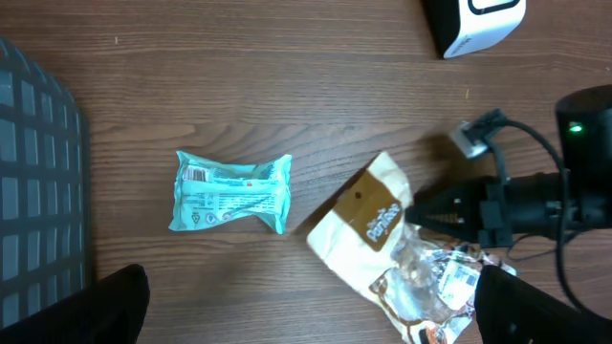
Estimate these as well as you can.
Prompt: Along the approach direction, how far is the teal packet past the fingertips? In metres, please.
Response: 0.207 m

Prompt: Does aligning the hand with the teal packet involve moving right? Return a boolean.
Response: False

